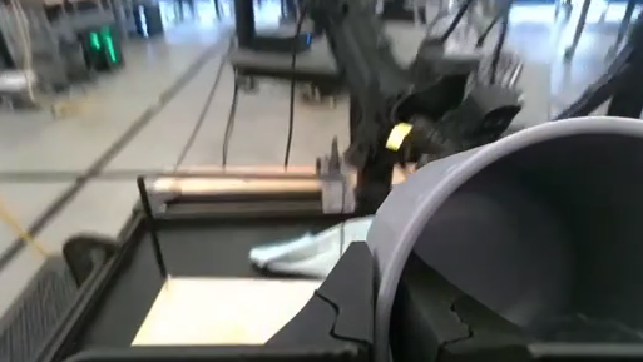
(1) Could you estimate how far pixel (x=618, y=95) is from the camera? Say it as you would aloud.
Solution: fifty-seven centimetres
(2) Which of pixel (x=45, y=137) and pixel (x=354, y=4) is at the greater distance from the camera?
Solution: pixel (x=45, y=137)
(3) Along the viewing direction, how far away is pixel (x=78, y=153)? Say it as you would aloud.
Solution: two hundred ninety-one centimetres
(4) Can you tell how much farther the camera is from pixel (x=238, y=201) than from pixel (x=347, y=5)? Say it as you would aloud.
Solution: nine centimetres
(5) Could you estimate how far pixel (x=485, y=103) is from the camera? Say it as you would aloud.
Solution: forty-one centimetres
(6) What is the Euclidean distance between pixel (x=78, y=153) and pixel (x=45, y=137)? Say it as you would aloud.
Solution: forty-six centimetres
